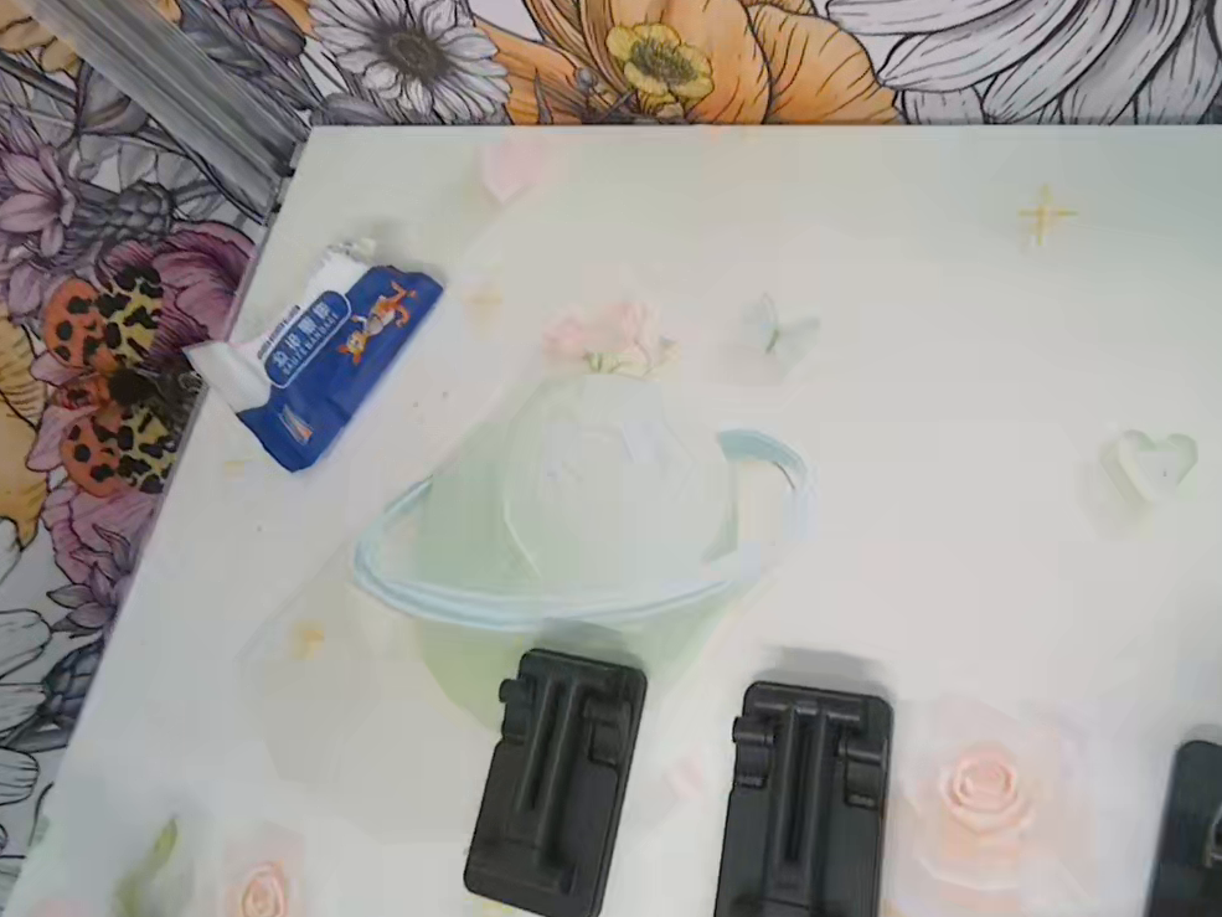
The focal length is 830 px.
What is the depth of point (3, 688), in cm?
52.6
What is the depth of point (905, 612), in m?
0.395
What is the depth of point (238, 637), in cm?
50.4
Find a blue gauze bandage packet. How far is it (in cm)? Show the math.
Position in the image: (298, 376)
Endpoints: (238, 418), (401, 270)
Apparent span = √((401 − 238)² + (418 − 270)²) = 220 px
True span ≈ 12.8 cm
Distance = focal length × true span / apparent span = 830 × 12.8 / 220 = 48.3 cm
